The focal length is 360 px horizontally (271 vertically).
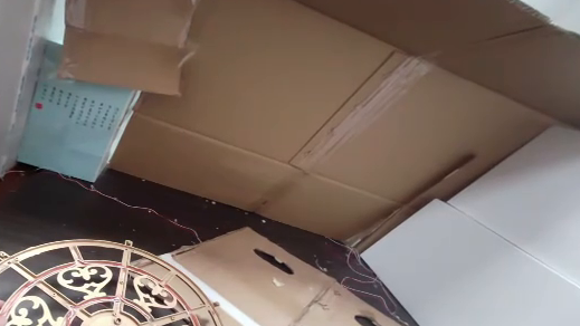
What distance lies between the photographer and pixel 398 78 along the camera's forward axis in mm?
666

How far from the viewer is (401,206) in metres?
0.838

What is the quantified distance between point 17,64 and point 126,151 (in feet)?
0.946

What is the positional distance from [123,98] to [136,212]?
0.240m

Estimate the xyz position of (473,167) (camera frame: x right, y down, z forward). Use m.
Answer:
(0.322, 0.023, 0.808)

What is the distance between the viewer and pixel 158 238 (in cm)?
50.0

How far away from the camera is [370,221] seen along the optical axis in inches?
33.85

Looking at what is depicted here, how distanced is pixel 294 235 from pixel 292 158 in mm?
239

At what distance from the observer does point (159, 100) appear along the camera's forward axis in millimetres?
605

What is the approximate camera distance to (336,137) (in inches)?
28.02

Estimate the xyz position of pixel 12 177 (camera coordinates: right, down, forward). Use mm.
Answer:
(-444, 22, 488)

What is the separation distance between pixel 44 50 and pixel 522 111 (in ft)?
2.421

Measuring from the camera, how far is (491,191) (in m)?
0.776

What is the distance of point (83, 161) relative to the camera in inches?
21.82

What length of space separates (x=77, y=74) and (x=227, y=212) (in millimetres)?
442

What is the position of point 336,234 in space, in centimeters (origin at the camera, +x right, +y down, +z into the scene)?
(10.3, 22.5, 87.8)

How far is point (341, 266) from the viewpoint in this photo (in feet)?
2.477
